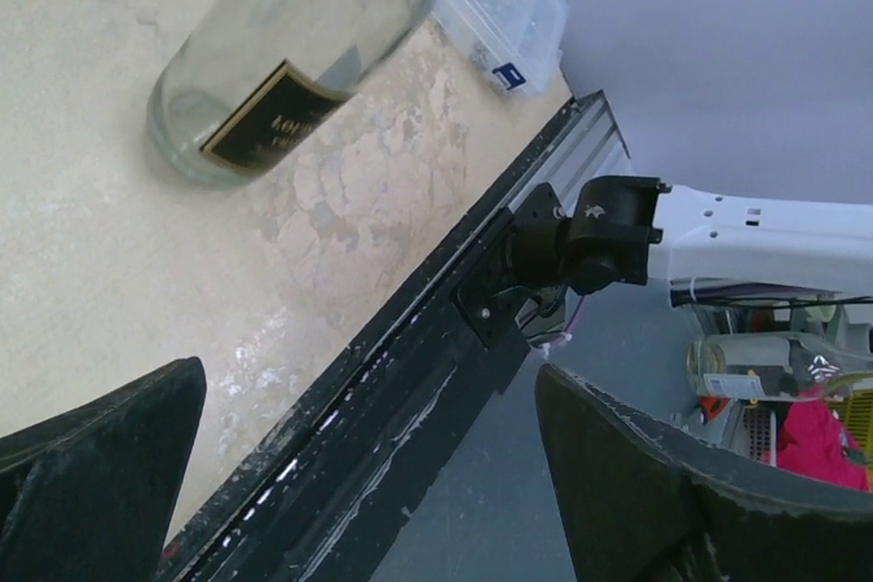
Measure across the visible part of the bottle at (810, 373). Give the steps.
Actual size ~ 8.6 cm
Edge pixels: (810, 334), (810, 398)
Size in the image = 398 - 334 = 64 px
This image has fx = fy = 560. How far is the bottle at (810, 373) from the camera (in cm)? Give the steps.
Depth = focal length * actual size / size in the image = 560 * 8.6 / 64 = 75.2 cm
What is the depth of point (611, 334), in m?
0.668
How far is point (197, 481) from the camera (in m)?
0.343
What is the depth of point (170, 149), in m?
0.326
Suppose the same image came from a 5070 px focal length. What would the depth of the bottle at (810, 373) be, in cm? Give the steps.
Depth = focal length * actual size / size in the image = 5070 * 8.6 / 64 = 681.3 cm
